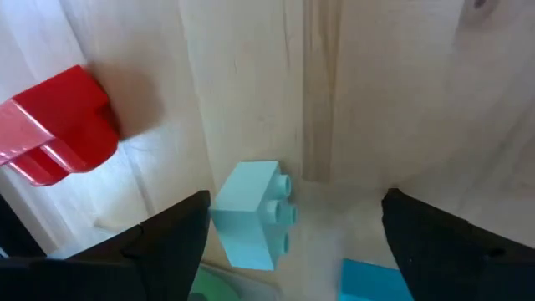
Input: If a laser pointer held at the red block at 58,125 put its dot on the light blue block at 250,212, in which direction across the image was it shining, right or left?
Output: right
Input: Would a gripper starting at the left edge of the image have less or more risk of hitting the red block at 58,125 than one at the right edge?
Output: more
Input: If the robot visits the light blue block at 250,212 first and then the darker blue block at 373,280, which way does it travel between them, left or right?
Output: right
